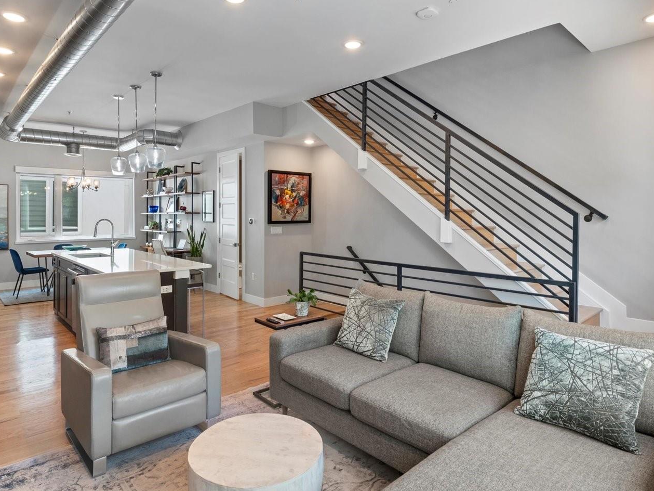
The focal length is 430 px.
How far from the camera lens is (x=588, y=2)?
119 inches

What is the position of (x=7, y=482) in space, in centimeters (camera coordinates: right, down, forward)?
(-169, 125, 233)

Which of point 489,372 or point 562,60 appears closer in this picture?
point 489,372

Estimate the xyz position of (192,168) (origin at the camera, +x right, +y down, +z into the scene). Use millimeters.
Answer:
(-2535, -1469, 8051)

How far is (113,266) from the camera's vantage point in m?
4.37

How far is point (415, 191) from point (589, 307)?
6.74ft

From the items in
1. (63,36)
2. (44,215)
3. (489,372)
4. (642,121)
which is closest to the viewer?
(489,372)

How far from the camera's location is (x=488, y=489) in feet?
5.01

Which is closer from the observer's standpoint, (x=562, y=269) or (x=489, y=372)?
(x=489, y=372)

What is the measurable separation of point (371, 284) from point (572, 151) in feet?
9.02

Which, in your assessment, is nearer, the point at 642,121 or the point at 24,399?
the point at 24,399

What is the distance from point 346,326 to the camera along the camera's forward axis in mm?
3017

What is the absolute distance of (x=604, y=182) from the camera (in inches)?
167

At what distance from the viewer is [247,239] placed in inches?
270

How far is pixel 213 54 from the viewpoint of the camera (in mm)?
4006

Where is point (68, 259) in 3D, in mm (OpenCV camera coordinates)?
(-2944, 155, 4904)

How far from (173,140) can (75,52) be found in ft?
13.6

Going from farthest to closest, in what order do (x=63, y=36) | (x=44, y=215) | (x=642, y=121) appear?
(x=44, y=215) > (x=642, y=121) > (x=63, y=36)

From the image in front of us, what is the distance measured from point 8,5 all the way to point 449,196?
3896 millimetres

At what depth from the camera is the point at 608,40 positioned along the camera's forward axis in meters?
3.82

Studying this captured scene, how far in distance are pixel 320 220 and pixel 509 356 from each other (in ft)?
16.3

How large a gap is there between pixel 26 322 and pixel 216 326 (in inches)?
98.7

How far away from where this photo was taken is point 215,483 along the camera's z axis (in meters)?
1.63
